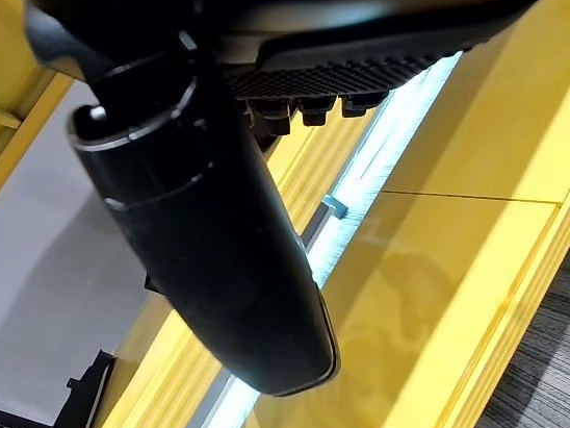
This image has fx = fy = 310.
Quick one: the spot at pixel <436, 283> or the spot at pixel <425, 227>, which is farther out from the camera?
The spot at pixel <425, 227>

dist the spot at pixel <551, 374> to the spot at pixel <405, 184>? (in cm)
43.2 cm

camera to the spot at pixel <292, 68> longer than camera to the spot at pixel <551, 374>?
No

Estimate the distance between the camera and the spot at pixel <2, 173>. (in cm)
50.2 cm

